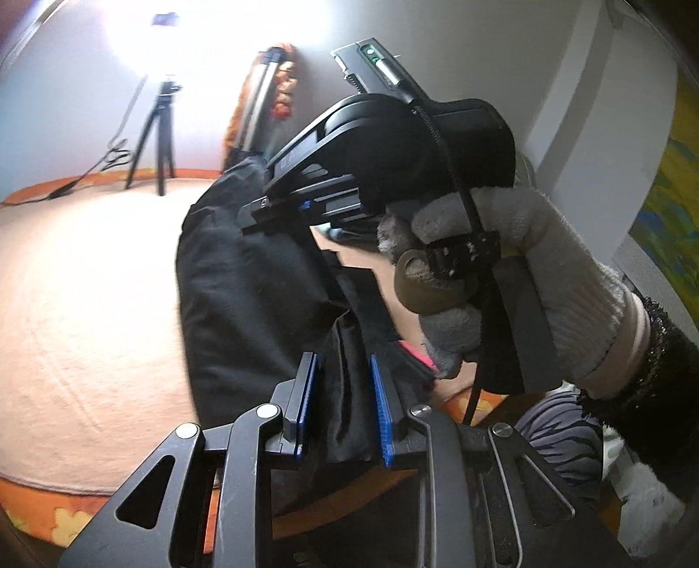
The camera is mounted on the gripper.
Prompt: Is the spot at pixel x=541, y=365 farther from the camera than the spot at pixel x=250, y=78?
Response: no

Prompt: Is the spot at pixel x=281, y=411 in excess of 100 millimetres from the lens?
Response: no

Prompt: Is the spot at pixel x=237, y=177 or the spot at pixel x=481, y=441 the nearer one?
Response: The closer one is the spot at pixel x=481, y=441.

